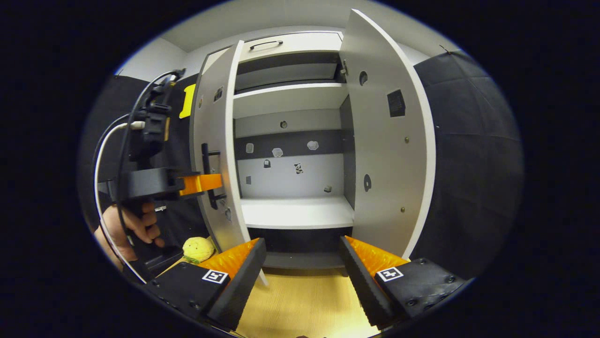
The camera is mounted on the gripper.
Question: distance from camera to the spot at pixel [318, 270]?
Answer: 51.1 cm or so.

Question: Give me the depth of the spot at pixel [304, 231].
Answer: It's roughly 67.1 cm from the lens.

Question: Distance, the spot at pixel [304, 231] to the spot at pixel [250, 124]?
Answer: Around 63.7 cm.

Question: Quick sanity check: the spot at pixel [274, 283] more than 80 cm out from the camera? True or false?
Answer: False.

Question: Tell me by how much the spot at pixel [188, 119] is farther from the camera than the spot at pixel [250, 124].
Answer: That's about 15.2 cm.

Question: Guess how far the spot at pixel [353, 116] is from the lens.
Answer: The camera is 33.9 cm from the spot at pixel [353, 116].

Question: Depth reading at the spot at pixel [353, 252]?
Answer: I'd say 11.0 cm.

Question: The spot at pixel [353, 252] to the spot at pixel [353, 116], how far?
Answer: About 34.4 cm, straight-line.

